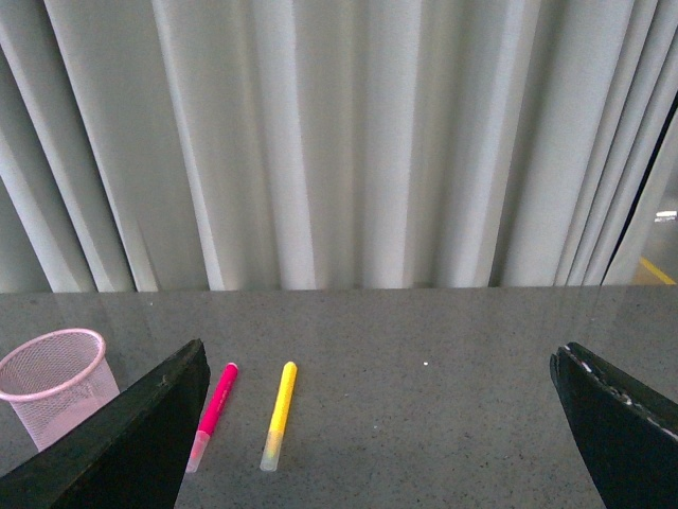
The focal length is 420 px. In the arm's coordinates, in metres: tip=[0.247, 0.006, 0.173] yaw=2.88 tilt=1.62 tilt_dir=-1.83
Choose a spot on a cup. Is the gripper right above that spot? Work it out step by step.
Cup: pixel (53, 391)
Spot straight below the gripper: below the picture
Gap right in the picture ≈ -0.250 m
Gap up in the picture ≈ 0.177 m
Picture right, in the arm's axes = (cos(yaw), sin(yaw)) = (cos(2.88), sin(2.88)) = (-0.966, 0.259)
Picture up, in the arm's axes = (-sin(yaw), cos(yaw)) = (-0.259, -0.966)
Move = gap right · picture right + gap up · picture up = -0.250 · (-0.966, 0.259) + 0.177 · (-0.259, -0.966) = (0.196, -0.236) m
New position = tip + move = (0.247, 0.006) + (0.196, -0.236) = (0.443, -0.230) m
Length of the move = √(0.196² + (-0.236)²) = 0.307 m
Lined up (within 0.02 m)? 0.307 ≥ 0.02, so no
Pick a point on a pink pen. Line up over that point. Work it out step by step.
Pink pen: pixel (214, 407)
Spot straight below the gripper: below the picture
Gap right in the picture ≈ -0.149 m
Gap up in the picture ≈ 0.245 m
Picture right, in the arm's axes = (cos(yaw), sin(yaw)) = (cos(2.88), sin(2.88)) = (-0.966, 0.259)
Picture up, in the arm's axes = (-sin(yaw), cos(yaw)) = (-0.259, -0.966)
Move = gap right · picture right + gap up · picture up = -0.149 · (-0.966, 0.259) + 0.245 · (-0.259, -0.966) = (0.080, -0.275) m
New position = tip + move = (0.247, 0.006) + (0.080, -0.275) = (0.327, -0.269) m
Length of the move = √(0.080² + (-0.275)²) = 0.286 m
Lined up to begin with (within 0.02 m)? 0.286 ≥ 0.02, so no
